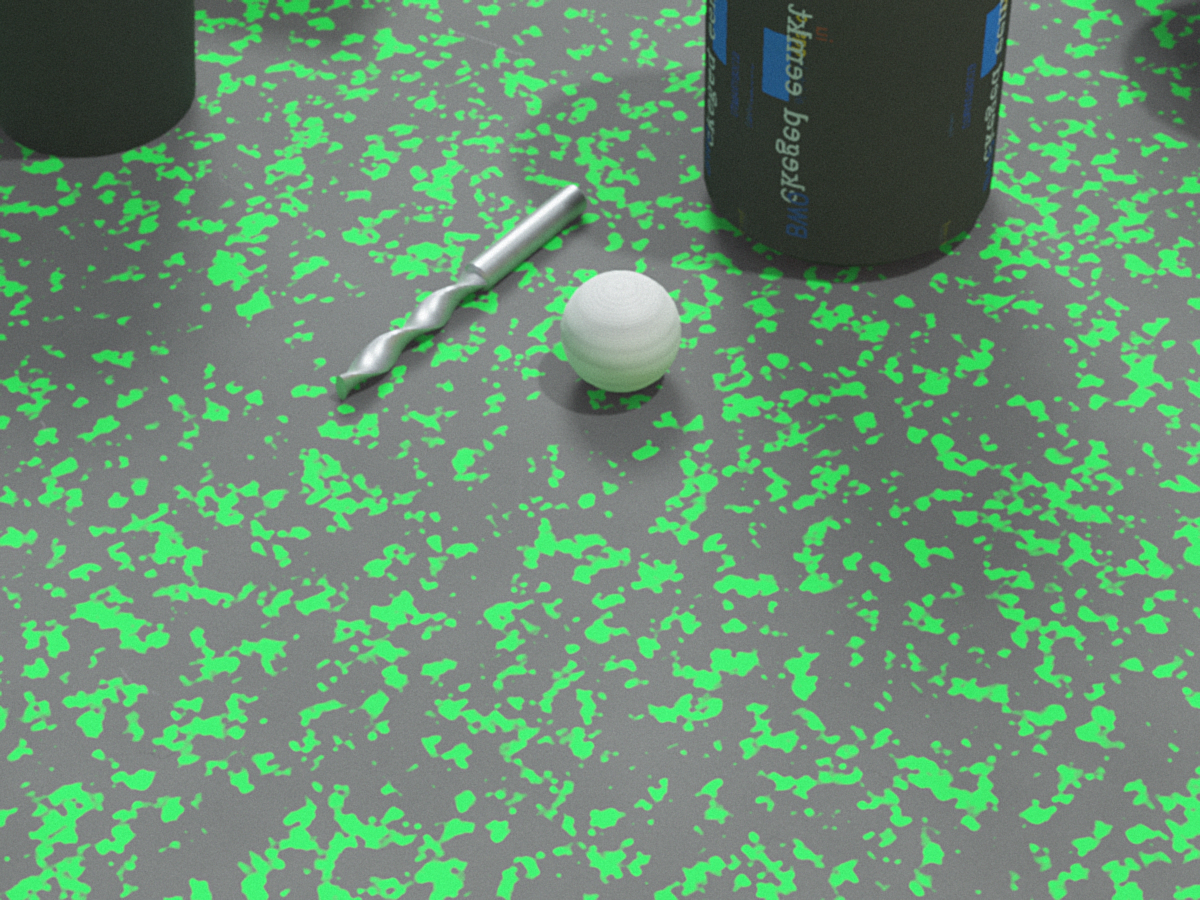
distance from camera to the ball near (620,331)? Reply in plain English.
Around 54.2 centimetres.

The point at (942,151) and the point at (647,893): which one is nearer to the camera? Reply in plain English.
That would be the point at (647,893).

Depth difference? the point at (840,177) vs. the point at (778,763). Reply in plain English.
I'd say 7.5 centimetres.

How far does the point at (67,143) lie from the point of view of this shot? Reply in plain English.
I'd estimate 61.8 centimetres.

